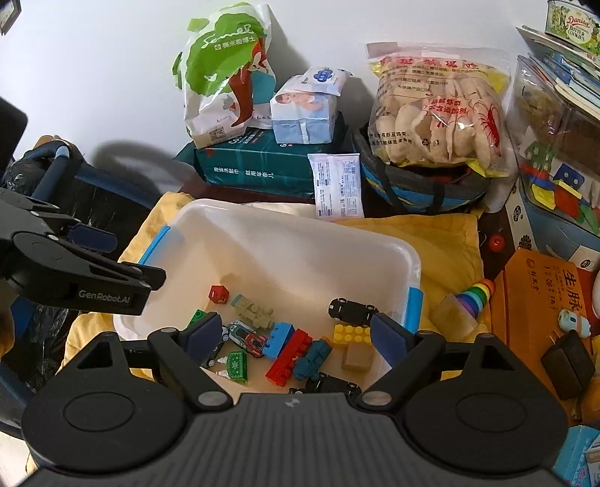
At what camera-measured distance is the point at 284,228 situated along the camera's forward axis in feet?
0.99

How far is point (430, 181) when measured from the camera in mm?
367

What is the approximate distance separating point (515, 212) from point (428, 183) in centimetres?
25.5

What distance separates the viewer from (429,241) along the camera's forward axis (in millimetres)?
383

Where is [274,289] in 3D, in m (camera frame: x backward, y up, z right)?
(-0.395, -0.055, -0.032)

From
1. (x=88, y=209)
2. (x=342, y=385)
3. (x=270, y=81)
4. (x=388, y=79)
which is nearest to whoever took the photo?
(x=342, y=385)

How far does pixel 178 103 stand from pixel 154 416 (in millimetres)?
822

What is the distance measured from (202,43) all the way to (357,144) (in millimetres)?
346

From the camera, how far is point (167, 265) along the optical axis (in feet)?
0.99

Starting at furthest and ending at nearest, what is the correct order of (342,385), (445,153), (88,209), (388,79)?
1. (88,209)
2. (388,79)
3. (445,153)
4. (342,385)

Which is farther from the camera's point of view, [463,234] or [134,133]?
[134,133]

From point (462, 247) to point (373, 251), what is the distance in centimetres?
22.4

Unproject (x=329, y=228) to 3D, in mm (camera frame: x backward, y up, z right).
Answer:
(-281, 23, 33)

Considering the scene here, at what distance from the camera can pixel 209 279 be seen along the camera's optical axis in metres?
0.39

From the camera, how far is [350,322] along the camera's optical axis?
0.35m

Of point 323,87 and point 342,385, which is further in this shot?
point 323,87

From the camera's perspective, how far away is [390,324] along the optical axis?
10.8cm

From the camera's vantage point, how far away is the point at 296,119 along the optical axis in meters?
0.43

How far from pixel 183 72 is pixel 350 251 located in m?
0.43

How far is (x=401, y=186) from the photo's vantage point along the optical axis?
1.286 feet

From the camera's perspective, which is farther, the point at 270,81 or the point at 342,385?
the point at 270,81

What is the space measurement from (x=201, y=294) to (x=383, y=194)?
32.5 centimetres

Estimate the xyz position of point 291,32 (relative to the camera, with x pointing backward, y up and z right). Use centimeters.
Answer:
(-43.7, 44.3, -1.1)
